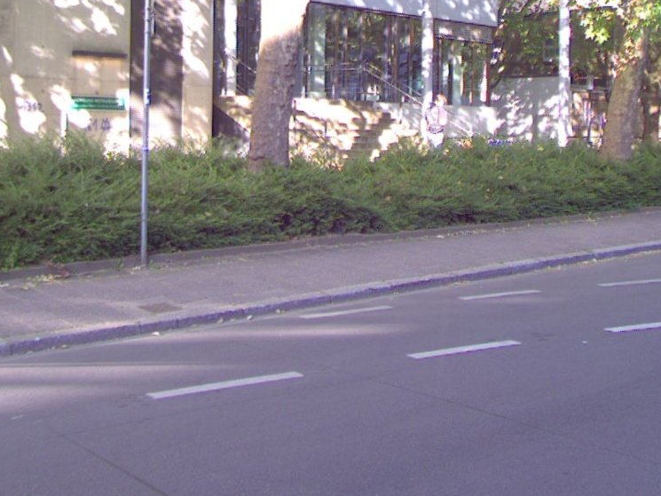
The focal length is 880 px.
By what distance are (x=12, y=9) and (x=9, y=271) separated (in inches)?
370

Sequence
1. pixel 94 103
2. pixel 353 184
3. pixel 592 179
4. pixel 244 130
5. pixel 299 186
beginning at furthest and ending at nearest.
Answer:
1. pixel 94 103
2. pixel 592 179
3. pixel 244 130
4. pixel 353 184
5. pixel 299 186

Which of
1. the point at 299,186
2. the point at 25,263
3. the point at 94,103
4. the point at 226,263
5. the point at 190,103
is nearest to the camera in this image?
the point at 25,263

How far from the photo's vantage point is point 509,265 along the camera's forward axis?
10575mm

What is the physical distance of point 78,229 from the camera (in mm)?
8998

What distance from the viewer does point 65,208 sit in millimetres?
9178

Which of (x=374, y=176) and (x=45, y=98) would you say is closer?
(x=374, y=176)

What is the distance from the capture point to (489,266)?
10356 mm

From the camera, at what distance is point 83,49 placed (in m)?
17.1

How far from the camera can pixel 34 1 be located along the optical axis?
1636cm

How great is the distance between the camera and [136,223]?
9425 mm

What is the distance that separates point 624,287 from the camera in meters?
9.32

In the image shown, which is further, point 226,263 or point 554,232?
point 554,232

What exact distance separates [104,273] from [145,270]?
455 mm

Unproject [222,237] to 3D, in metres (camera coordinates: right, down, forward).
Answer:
(-1.25, -0.12, 10.14)

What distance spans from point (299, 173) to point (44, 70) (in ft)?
25.9

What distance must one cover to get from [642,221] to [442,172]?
376 cm

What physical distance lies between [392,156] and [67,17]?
24.0 ft

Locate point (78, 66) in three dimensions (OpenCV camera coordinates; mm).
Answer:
(-5079, -3495, 17156)

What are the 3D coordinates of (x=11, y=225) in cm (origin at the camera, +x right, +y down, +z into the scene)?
(-325, -21, 878)

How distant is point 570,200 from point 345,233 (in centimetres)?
553

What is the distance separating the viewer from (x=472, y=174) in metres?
14.5

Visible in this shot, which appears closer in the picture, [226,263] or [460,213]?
[226,263]
